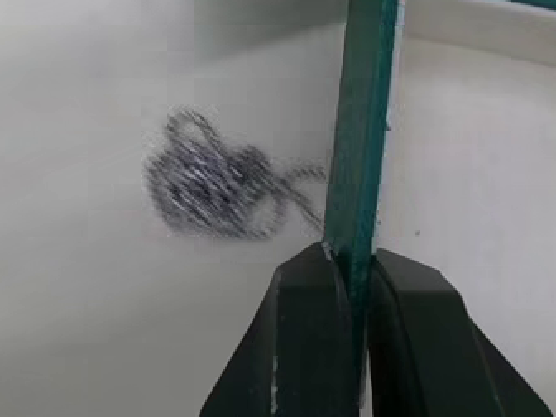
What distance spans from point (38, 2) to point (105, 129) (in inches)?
1.62

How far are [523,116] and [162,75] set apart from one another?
0.349 feet

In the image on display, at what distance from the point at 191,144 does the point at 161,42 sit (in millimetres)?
31

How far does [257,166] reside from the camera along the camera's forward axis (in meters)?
0.19

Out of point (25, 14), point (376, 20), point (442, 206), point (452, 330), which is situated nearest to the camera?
point (452, 330)

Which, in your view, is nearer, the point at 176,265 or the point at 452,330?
the point at 452,330

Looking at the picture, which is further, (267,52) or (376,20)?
(267,52)

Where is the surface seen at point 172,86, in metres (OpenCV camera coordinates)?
(-0.030, -0.035, 0.189)

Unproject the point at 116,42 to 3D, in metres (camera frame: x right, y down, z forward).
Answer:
(-0.046, -0.048, 0.187)

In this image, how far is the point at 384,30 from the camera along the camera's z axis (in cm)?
9.2

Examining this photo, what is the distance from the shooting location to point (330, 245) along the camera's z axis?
0.10 metres

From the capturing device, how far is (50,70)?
185 mm

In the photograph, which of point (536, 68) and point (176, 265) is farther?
point (176, 265)

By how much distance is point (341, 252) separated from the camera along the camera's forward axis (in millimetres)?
95

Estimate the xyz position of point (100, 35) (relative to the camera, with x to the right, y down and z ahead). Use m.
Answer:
(-0.051, -0.050, 0.187)

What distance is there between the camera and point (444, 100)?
12.0 centimetres

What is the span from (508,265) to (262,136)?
9.1 centimetres

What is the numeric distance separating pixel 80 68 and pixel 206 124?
3.9 cm

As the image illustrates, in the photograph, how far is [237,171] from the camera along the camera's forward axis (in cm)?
18.8

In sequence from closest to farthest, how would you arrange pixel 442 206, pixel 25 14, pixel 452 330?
pixel 452 330 → pixel 442 206 → pixel 25 14

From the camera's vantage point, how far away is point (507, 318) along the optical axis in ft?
0.39

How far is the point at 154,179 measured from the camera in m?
0.19

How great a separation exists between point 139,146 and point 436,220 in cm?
9.9
